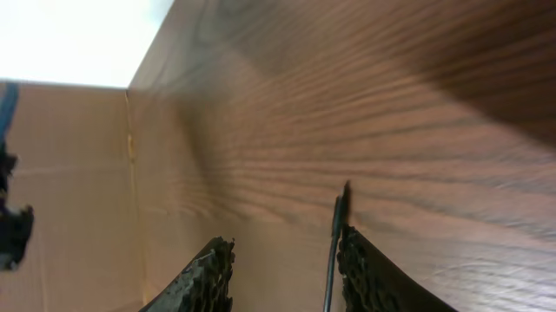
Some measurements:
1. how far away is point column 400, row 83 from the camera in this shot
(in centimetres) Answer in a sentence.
Measured from the camera, point column 400, row 83 is 16.5 cm away.
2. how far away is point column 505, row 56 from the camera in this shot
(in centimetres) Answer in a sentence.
Measured from the camera, point column 505, row 56 is 12.5 cm away.
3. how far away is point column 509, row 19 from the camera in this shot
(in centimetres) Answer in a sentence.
Measured from the camera, point column 509, row 19 is 12.4 cm away.
